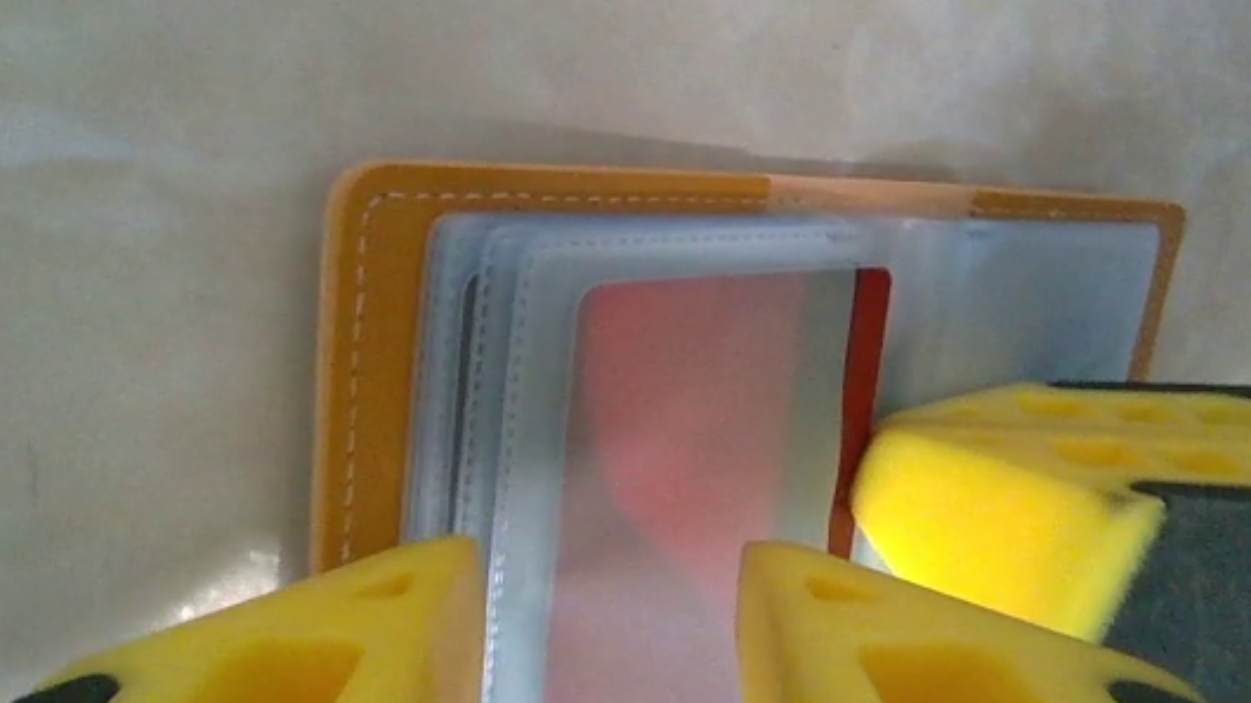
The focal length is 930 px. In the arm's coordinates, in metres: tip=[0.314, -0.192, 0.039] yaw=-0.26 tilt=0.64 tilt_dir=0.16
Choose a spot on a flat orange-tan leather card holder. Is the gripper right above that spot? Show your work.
Flat orange-tan leather card holder: at (371, 357)
Spot straight below the gripper: (531, 519)
Gap right in the picture ~ -0.017 m
Gap up in the picture ~ 0.022 m
Picture right, in the arm's axes = (cos(yaw), sin(yaw)) = (cos(-0.26), sin(-0.26)) = (0.966, -0.257)
Picture up, in the arm's axes = (-sin(yaw), cos(yaw)) = (0.257, 0.966)
Move = gap right * picture right + gap up * picture up = -0.017 * (0.966, -0.257) + 0.022 * (0.257, 0.966) = (-0.011, 0.026) m
Goal = tip + move = (0.314, -0.192) + (-0.011, 0.026) = (0.303, -0.166) m
Distance to move = sqrt((-0.011)**2 + 0.026**2) = 0.028 m
Lined up (within 0.02 m)? 0.028 >= 0.02, so no
